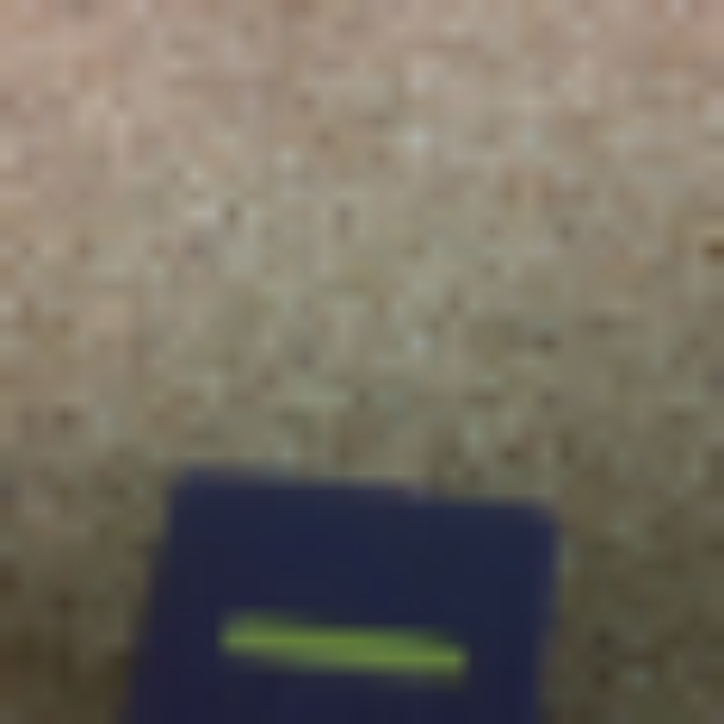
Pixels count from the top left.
Estimate the distance from the camera to point (473, 380). Give it in cm. No need to be exact. Tell me briefly.
=> Roughly 22 cm from the viewpoint.
Estimate the distance from the camera to point (640, 324). Give it in cm. No need to be exact. Tell me briefly.
=> Roughly 23 cm from the viewpoint.
Estimate the distance from the camera to point (584, 640). Give it in cm. No need to be exact. Tell me briefly.
=> Roughly 20 cm from the viewpoint.
Estimate the distance from the camera to point (269, 343). Give it in cm. No need to be exact. Tell me briefly.
=> Roughly 23 cm from the viewpoint.
Estimate the distance from the camera to point (176, 343). Give it in cm. No need to be exact. Tell me briefly.
=> Roughly 23 cm from the viewpoint.
